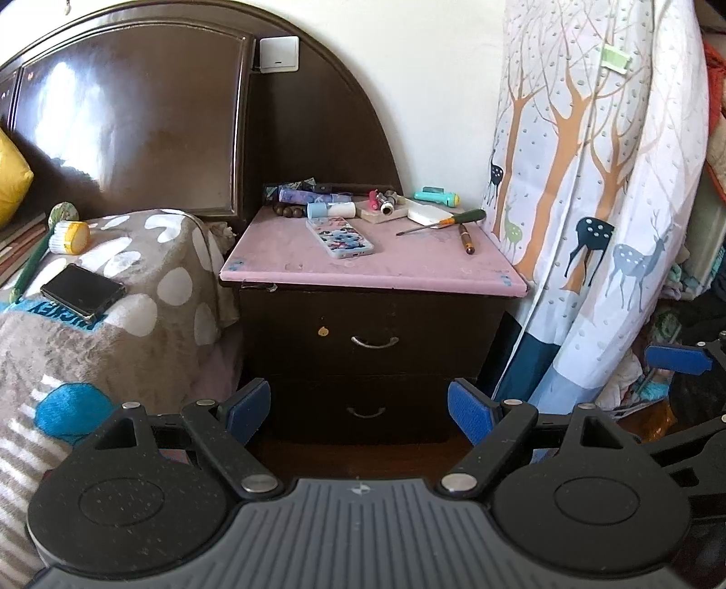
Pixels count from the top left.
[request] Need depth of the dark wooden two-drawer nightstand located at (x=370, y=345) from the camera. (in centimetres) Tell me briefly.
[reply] About 56.4cm from the camera.
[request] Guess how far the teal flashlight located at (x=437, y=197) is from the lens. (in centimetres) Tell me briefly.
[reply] Close to 79.3cm.
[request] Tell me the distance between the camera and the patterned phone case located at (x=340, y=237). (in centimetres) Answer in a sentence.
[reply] It's about 56.6cm away.
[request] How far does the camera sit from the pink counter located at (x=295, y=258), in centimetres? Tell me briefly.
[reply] Maybe 51.4cm.
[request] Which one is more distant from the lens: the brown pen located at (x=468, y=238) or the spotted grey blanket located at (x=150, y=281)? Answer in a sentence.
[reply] The brown pen is further.
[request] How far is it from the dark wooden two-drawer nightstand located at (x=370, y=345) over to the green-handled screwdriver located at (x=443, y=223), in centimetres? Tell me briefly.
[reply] Best guess: 28.0cm.
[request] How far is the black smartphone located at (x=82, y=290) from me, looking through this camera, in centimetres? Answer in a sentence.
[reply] That's 35.5cm.
